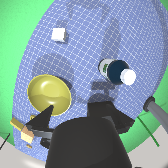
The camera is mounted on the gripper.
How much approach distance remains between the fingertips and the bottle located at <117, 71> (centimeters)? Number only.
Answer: 4.3
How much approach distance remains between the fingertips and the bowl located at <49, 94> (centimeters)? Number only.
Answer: 15.3
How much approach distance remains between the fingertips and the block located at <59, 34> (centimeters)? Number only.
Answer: 12.0
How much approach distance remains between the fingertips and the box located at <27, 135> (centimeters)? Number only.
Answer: 11.5
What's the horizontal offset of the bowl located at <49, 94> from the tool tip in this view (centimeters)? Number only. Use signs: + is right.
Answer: -9.9
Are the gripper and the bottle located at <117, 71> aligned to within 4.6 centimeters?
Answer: Nope.
